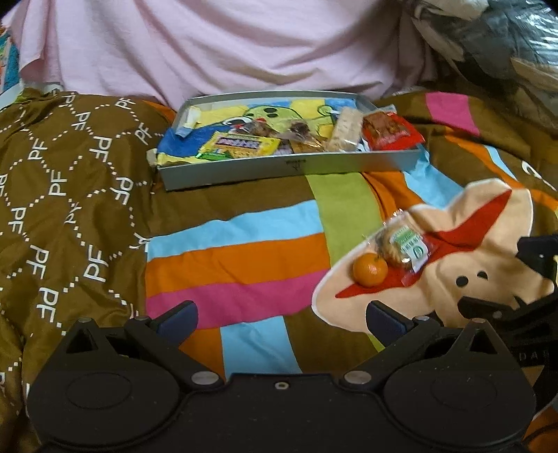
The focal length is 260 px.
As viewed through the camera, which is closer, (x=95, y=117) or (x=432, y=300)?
(x=432, y=300)

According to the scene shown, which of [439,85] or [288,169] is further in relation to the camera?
[439,85]

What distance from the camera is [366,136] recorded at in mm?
375

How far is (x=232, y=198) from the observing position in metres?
0.305

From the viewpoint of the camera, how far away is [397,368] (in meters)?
0.063

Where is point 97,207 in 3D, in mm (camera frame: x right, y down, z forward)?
(-194, -35, 222)

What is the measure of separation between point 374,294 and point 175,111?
17.78 inches

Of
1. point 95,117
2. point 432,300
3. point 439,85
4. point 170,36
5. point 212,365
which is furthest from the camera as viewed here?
point 439,85

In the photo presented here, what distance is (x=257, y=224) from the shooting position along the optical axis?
279 millimetres

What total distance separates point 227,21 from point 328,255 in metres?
0.470

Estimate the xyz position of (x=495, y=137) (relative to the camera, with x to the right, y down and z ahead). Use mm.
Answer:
(373, -179, 315)

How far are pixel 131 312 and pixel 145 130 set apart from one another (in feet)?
0.805

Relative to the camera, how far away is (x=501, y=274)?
0.209 meters

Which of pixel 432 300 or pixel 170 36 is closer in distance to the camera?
pixel 432 300

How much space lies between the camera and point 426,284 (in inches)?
9.31

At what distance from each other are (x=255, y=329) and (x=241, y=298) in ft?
0.107

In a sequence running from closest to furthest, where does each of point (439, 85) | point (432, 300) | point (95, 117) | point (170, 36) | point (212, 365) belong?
point (212, 365) → point (432, 300) → point (95, 117) → point (170, 36) → point (439, 85)

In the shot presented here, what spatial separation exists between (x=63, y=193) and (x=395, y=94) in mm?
631

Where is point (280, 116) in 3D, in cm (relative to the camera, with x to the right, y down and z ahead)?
(-0.2, -22.8, 44.1)

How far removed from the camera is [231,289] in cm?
23.7

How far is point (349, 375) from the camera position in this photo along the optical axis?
61 mm

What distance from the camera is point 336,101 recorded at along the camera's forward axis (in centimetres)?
47.5

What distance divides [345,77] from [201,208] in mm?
404
